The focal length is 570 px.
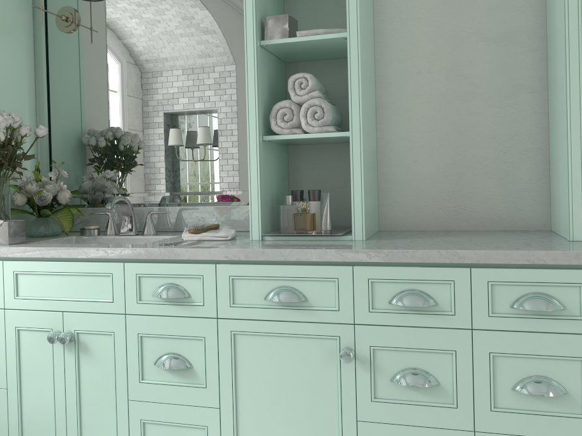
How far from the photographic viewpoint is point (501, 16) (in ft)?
8.25

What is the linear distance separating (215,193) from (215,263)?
77 cm

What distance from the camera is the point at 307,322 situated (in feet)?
6.94

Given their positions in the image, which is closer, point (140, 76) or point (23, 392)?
point (23, 392)

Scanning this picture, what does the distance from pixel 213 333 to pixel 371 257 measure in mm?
693

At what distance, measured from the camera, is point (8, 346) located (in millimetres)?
2499

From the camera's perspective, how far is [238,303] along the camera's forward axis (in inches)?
86.3

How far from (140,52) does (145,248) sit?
1.29m

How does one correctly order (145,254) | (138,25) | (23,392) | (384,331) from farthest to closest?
(138,25) > (23,392) > (145,254) > (384,331)

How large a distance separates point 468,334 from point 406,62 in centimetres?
133

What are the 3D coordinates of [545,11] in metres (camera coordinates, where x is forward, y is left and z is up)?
(2.46, -1.13, 0.92)

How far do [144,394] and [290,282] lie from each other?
778 mm

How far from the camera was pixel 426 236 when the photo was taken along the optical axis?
2.41 metres

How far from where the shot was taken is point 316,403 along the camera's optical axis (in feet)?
6.99

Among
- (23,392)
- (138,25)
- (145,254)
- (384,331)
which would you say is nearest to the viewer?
(384,331)

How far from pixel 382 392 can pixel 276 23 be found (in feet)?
5.12

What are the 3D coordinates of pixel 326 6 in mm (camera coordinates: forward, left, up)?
(2731, -174, 1041)

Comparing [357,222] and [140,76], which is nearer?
[357,222]

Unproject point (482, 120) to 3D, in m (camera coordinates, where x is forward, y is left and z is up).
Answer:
(2.57, -0.88, 0.45)

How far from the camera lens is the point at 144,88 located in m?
3.03

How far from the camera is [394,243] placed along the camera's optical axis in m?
2.18

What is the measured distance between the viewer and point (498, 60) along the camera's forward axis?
2532mm

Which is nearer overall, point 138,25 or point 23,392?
point 23,392
